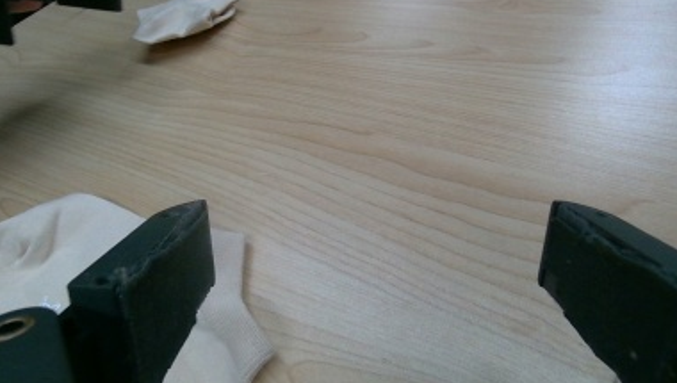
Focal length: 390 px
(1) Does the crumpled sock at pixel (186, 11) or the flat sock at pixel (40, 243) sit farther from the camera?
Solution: crumpled sock
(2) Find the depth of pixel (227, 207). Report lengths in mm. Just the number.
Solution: 211
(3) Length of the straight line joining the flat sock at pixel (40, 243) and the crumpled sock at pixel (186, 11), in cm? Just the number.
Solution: 21.8
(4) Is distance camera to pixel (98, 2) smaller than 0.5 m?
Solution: yes
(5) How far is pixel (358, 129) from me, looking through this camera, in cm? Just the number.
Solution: 23.0
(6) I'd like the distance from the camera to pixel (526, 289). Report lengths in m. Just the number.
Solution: 0.153
